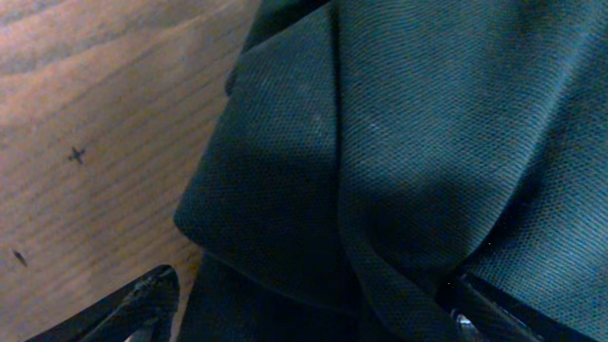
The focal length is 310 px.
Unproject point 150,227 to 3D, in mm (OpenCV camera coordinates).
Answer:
(-53, 19, 105)

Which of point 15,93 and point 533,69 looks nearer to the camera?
point 533,69

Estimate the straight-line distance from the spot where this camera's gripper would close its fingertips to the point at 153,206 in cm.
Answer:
5.7

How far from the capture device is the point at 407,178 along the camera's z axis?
0.075 metres

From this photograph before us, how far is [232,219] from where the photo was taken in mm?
77

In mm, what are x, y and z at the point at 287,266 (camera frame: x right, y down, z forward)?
(-5, 25, 82)

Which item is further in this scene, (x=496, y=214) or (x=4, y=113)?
(x=4, y=113)

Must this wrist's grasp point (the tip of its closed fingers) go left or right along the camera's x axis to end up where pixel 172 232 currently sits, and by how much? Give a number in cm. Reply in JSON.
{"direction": "left", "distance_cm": 4.5}

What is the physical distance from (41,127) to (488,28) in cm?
14.0

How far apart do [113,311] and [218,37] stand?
0.291 ft

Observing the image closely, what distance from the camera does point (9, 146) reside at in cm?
10.1

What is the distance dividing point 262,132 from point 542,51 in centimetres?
7.3

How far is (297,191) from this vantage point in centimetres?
7.7

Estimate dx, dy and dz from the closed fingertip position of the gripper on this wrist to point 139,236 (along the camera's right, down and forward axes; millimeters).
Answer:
(-56, -12, 9)

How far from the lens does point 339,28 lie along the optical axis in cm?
7.7

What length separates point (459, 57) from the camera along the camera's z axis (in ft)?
0.259

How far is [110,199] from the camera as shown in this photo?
0.340 ft

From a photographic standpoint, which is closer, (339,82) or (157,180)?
(339,82)

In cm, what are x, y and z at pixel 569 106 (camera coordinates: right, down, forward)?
(6.8, -1.7, 7.9)

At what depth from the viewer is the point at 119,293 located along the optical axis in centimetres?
7.1

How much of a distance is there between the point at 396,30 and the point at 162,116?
7.9 cm

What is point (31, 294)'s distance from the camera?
3.97 inches

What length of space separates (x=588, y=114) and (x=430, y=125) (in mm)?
41

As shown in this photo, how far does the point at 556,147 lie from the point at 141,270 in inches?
5.11
